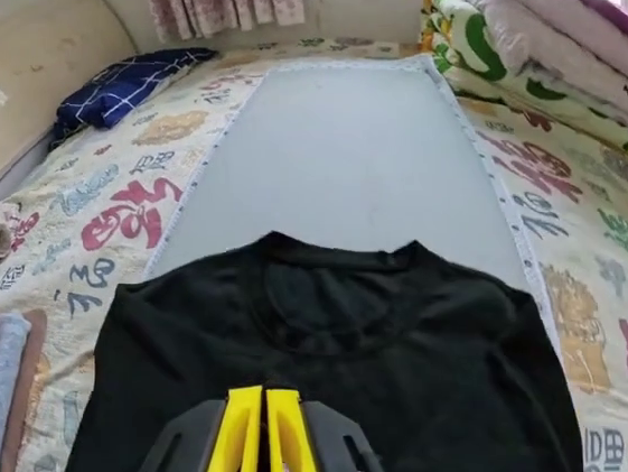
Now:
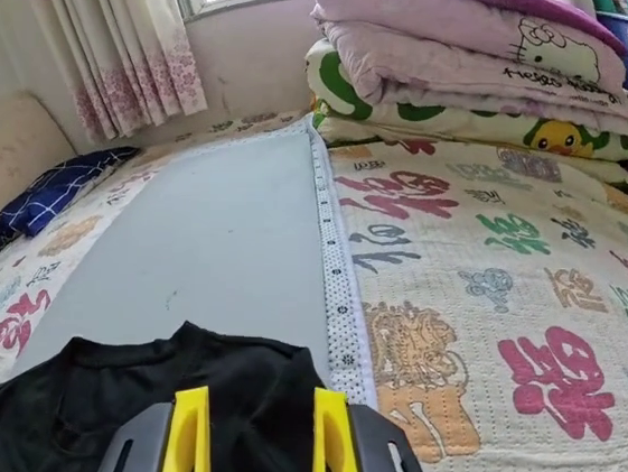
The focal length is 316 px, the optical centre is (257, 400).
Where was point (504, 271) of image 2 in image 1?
[620, 265]
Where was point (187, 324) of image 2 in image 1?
[415, 243]
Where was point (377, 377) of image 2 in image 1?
[556, 325]
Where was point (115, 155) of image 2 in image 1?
[192, 55]
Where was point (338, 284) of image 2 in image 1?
[520, 239]
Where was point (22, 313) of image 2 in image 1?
[138, 201]
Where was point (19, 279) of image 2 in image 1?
[115, 167]
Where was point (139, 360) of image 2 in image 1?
[362, 266]
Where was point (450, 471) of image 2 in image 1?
[596, 401]
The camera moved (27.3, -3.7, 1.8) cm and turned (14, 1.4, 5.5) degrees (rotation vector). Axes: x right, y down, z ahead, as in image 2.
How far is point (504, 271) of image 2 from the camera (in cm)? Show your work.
Match in image 1: (620, 265)
Lens distortion: too large to triangulate
Estimated depth ~ 36.7 cm
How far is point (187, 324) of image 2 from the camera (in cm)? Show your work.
Match in image 1: (415, 243)
Lens distortion: too large to triangulate
Estimated depth ~ 39.0 cm
